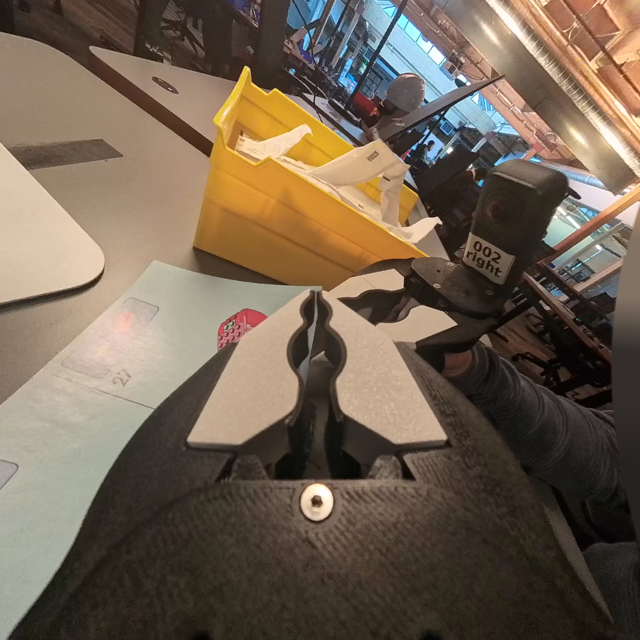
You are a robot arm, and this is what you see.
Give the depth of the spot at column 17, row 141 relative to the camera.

7.8 inches or so.

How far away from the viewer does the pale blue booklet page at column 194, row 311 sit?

7.5 inches.

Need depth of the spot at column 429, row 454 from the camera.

Estimated at 2.5 inches.

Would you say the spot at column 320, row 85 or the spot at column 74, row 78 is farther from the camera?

My answer is the spot at column 320, row 85.

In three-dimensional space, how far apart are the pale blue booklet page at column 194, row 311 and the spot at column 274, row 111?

I get 10.7 inches.

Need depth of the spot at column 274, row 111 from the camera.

It's roughly 12.4 inches from the lens.

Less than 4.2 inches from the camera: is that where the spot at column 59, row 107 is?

No.

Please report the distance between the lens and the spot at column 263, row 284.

The camera is 9.6 inches from the spot at column 263, row 284.

